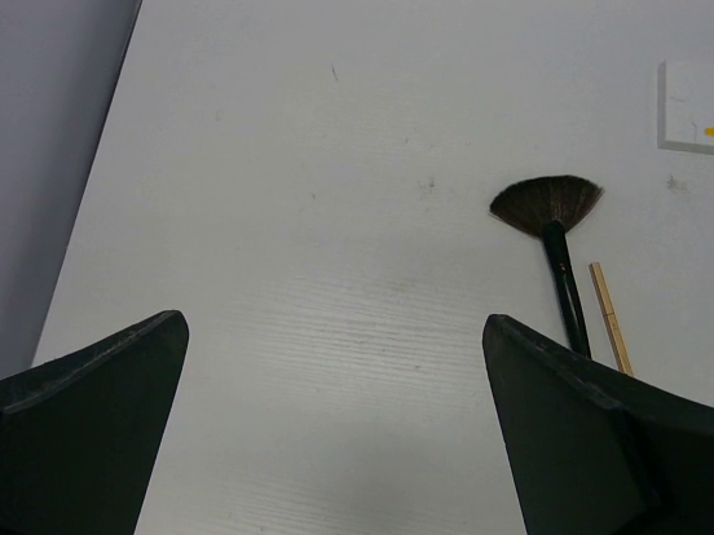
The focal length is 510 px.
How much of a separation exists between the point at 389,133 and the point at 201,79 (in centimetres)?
17.4

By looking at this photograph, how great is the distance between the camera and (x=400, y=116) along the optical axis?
1.379ft

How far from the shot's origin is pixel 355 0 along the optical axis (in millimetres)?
452

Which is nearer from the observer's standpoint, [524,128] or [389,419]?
[389,419]

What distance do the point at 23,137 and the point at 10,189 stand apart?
0.137 ft

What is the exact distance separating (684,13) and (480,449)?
40.7cm

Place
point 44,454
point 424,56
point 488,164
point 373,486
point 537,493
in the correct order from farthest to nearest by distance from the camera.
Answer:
1. point 424,56
2. point 488,164
3. point 373,486
4. point 537,493
5. point 44,454

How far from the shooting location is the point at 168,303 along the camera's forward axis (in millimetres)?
390

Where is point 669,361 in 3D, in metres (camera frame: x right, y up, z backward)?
(0.225, -0.067, -0.362)

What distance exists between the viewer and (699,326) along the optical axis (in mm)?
367

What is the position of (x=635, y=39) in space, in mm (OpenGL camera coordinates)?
(239, 196, -429)

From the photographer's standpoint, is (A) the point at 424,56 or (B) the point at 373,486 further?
(A) the point at 424,56

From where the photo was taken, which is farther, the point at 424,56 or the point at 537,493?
the point at 424,56

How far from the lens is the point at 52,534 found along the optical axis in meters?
0.09

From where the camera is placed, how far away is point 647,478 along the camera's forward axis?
67 millimetres

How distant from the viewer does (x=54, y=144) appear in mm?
421

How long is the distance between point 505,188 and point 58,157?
1.224 ft

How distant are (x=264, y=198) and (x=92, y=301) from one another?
0.516ft

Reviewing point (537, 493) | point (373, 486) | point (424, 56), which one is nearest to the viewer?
point (537, 493)

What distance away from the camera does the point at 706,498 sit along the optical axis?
5.7cm

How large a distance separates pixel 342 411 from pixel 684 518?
31.5 centimetres

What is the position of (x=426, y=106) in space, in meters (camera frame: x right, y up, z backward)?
(0.058, 0.135, -0.422)

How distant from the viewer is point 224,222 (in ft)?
1.33
